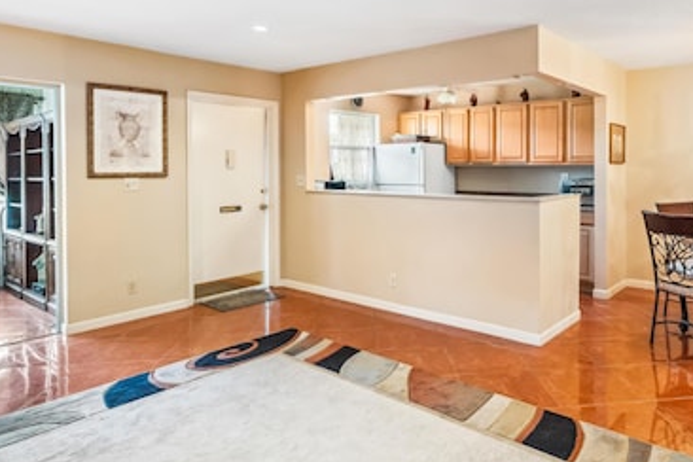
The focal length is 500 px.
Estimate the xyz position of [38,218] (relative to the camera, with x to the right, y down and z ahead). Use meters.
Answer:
(-2.98, -0.18, 5.65)

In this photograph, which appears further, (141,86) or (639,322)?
(141,86)

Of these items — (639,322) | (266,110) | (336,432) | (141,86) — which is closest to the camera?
(336,432)

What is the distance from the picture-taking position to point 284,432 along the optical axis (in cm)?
271

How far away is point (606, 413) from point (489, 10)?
8.36 ft

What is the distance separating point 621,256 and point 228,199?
4280 millimetres

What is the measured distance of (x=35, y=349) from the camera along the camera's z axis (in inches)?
169

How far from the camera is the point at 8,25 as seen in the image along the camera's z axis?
408 cm

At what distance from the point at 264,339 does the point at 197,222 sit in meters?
1.92

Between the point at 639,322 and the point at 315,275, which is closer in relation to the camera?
the point at 639,322

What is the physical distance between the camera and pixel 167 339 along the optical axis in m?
4.29

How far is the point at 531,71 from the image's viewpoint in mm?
3487

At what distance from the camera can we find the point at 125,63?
465cm

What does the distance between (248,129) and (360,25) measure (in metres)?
2.36

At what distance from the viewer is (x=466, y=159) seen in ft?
20.2

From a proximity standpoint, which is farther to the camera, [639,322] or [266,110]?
[266,110]

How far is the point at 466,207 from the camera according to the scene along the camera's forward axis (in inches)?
161

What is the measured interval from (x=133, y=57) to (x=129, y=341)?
2.41 meters

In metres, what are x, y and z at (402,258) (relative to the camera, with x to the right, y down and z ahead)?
(0.55, 0.23, 4.63)

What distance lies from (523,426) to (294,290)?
3.45m

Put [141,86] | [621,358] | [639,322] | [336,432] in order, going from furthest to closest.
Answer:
[141,86] → [639,322] → [621,358] → [336,432]

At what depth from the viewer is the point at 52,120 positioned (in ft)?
15.6

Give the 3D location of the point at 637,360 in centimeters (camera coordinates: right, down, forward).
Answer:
(200, 89, 327)
